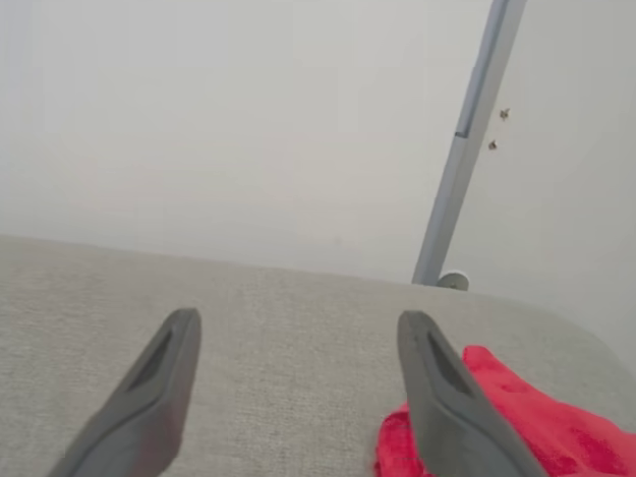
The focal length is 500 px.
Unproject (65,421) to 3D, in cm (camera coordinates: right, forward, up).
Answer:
(-13.0, 25.1, -9.5)

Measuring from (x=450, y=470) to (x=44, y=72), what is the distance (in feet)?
1.815

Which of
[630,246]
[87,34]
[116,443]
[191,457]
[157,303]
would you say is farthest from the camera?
[630,246]

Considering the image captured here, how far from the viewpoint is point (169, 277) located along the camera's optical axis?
0.384 meters

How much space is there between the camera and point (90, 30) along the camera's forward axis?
1.570 ft

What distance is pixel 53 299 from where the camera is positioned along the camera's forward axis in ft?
1.097

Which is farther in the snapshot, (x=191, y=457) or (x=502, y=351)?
(x=502, y=351)

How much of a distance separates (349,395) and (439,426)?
0.233 metres

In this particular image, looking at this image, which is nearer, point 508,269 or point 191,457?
point 191,457

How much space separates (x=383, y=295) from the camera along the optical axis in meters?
0.416

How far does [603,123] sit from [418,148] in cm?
24.8

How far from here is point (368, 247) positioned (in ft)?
2.030

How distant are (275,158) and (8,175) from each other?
302mm

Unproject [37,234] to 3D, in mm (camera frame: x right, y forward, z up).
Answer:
(-335, 577, 4)

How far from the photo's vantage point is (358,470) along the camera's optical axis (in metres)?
0.259

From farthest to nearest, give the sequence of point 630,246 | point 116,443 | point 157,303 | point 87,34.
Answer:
1. point 630,246
2. point 87,34
3. point 157,303
4. point 116,443

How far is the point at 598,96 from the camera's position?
608 mm

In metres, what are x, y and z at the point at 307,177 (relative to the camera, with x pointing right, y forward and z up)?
(-0.012, 0.571, 0.068)

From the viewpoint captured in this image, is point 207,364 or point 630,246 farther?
point 630,246

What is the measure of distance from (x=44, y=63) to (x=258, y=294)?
339 mm

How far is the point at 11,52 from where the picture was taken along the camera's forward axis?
19.01 inches

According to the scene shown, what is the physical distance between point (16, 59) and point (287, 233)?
0.341m

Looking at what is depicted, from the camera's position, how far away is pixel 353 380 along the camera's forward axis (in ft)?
1.036
